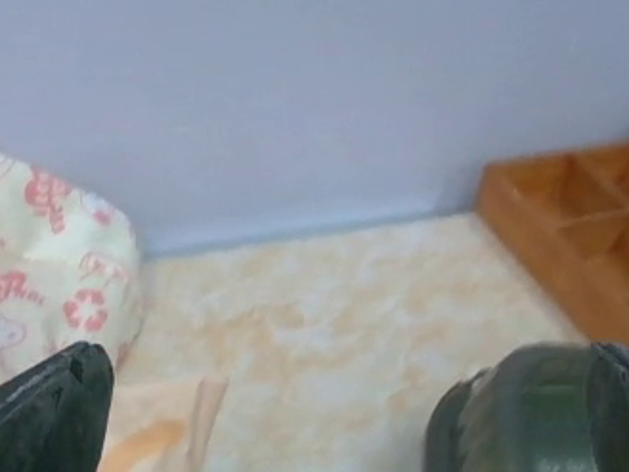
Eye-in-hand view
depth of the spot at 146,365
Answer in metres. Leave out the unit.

0.54

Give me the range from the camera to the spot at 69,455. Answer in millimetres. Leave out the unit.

130

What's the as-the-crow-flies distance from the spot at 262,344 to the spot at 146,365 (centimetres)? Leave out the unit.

8

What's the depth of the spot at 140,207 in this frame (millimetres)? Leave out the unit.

625

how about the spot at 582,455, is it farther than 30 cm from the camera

Yes

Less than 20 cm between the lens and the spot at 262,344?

No

